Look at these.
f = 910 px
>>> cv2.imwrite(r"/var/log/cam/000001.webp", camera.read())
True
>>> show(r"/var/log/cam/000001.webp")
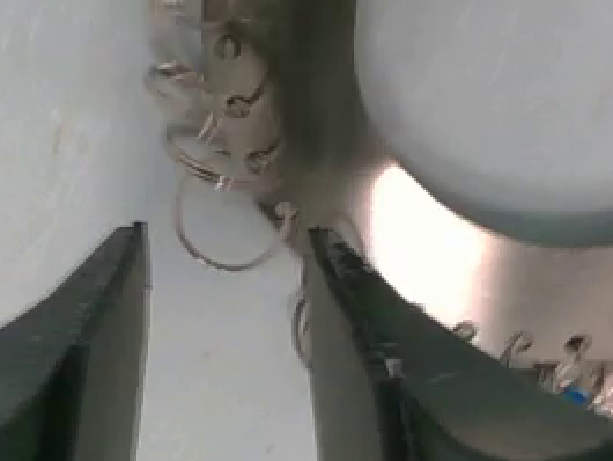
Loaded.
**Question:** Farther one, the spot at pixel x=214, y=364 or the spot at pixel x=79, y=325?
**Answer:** Given the spot at pixel x=214, y=364 and the spot at pixel x=79, y=325, the farther one from the lens is the spot at pixel x=214, y=364.

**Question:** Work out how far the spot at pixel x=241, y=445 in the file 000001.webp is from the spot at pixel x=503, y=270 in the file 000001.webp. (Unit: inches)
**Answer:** The distance of the spot at pixel x=241, y=445 in the file 000001.webp from the spot at pixel x=503, y=270 in the file 000001.webp is about 2.9 inches.

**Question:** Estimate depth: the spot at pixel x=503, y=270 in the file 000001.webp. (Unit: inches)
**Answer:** In camera coordinates, the spot at pixel x=503, y=270 in the file 000001.webp has a depth of 7.2 inches.

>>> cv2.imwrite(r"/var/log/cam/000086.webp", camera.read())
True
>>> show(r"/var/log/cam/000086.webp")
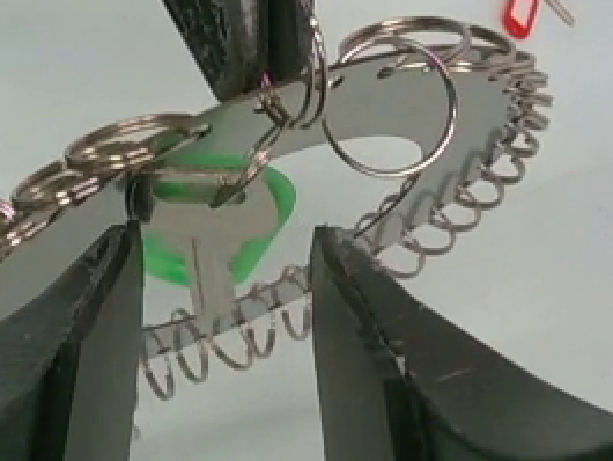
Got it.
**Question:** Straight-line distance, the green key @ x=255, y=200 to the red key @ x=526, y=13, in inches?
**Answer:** The Euclidean distance from the green key @ x=255, y=200 to the red key @ x=526, y=13 measures 19.0 inches.

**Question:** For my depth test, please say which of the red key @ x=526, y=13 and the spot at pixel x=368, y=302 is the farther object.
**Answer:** Comparing the spot at pixel x=368, y=302 and the red key @ x=526, y=13, the more distant object is the red key @ x=526, y=13.

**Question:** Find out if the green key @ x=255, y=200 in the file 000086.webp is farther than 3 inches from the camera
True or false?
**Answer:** True.

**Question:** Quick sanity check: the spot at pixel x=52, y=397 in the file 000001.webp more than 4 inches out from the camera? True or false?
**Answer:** False.

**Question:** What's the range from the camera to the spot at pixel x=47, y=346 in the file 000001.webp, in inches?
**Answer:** The estimated depth of the spot at pixel x=47, y=346 in the file 000001.webp from the camera is 3.7 inches.

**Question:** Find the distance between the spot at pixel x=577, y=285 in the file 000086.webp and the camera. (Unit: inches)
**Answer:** The spot at pixel x=577, y=285 in the file 000086.webp appears at a camera distance of 20.3 inches.

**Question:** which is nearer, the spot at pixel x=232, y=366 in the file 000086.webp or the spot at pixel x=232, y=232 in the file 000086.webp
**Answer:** When the spot at pixel x=232, y=366 in the file 000086.webp and the spot at pixel x=232, y=232 in the file 000086.webp are compared by distance to the camera, the closer is the spot at pixel x=232, y=232 in the file 000086.webp.

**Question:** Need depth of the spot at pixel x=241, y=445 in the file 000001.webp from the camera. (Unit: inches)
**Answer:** The distance from the camera to the spot at pixel x=241, y=445 in the file 000001.webp is 8.3 inches.

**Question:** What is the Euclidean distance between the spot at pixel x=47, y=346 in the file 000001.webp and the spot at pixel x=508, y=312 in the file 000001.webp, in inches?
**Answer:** The Euclidean distance from the spot at pixel x=47, y=346 in the file 000001.webp to the spot at pixel x=508, y=312 in the file 000001.webp measures 4.4 inches.

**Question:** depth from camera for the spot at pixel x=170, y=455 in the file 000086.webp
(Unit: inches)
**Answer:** Along the camera's viewing axis, the spot at pixel x=170, y=455 in the file 000086.webp is 15.6 inches out.

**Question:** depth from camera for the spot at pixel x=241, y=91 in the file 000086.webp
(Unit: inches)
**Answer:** The spot at pixel x=241, y=91 in the file 000086.webp has a depth from the camera of 5.6 inches.

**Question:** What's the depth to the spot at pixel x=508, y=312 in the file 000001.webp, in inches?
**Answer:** The camera is separated from the spot at pixel x=508, y=312 in the file 000001.webp by 7.3 inches.

